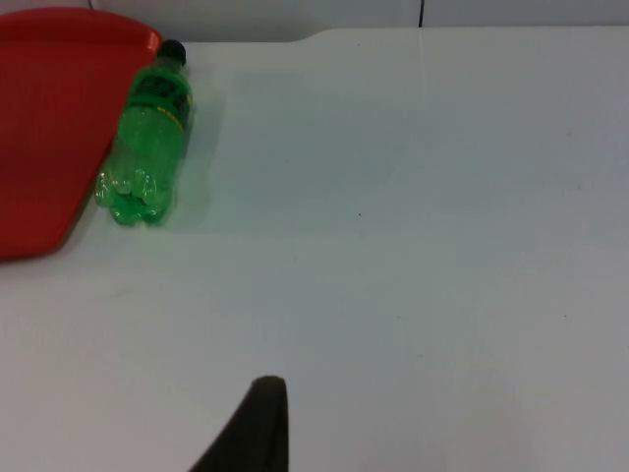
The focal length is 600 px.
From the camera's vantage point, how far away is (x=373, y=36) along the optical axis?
0.72 meters

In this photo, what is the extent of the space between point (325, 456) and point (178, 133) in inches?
12.93

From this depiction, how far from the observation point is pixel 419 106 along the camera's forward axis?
63.4 cm

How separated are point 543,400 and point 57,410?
0.34 metres

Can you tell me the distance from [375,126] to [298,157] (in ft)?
0.30

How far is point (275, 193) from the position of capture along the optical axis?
0.56m

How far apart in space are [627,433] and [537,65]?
43.2 centimetres

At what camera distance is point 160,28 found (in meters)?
0.75

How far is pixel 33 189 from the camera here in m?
0.57

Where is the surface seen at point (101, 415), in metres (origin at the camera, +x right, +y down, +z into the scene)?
(-0.147, 0.113, 0.419)

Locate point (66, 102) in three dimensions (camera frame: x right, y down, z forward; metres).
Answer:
(-0.266, -0.162, 0.652)

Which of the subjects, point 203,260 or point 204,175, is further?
point 204,175

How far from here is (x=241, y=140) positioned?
60.8cm

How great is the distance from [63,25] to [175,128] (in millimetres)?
280

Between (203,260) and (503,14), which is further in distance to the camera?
(503,14)

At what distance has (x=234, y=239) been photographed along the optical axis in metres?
0.52

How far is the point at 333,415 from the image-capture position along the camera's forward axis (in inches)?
16.23

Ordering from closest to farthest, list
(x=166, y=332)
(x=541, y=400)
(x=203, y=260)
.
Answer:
(x=541, y=400)
(x=166, y=332)
(x=203, y=260)

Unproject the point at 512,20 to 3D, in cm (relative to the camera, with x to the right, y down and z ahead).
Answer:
(23.9, -28.0, 72.7)

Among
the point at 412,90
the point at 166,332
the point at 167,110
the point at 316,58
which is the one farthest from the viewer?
the point at 316,58

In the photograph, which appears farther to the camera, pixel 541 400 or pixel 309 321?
pixel 309 321

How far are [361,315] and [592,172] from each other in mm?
270

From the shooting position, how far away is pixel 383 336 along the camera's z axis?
1.481ft
